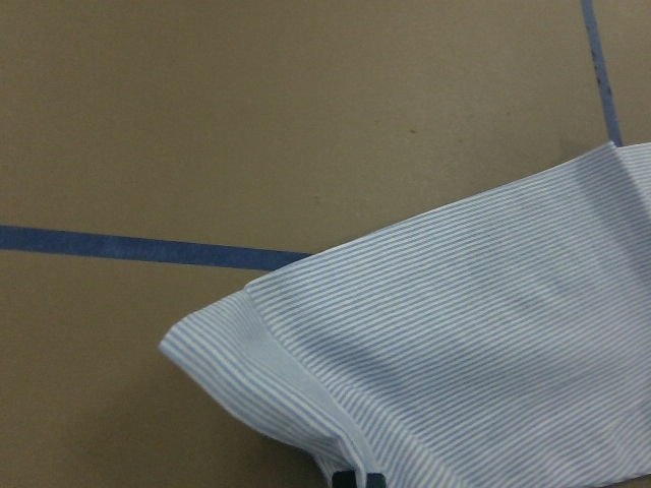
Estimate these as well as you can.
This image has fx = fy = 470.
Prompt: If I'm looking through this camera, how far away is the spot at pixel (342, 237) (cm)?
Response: Around 22.4 centimetres

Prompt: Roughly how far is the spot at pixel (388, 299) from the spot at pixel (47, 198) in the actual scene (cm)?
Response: Around 15.0 centimetres

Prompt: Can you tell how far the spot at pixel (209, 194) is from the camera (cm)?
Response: Around 21.2 centimetres

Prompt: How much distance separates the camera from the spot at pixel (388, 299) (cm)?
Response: Around 21.6 centimetres

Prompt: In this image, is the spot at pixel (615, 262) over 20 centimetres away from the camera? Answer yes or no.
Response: Yes

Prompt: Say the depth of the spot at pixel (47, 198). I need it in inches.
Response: Around 7.6 inches

